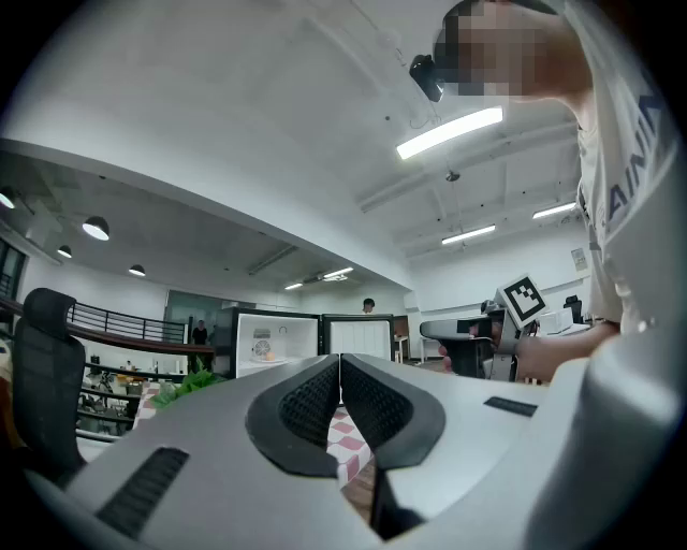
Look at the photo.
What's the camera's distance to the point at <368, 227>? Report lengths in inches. around 127.6 inches
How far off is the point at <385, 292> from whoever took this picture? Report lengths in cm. around 508.4 centimetres
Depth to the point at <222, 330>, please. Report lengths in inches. around 21.6 inches
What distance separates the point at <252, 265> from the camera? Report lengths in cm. around 450.2 centimetres
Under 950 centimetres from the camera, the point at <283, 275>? yes
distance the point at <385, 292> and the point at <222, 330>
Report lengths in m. around 4.941 metres
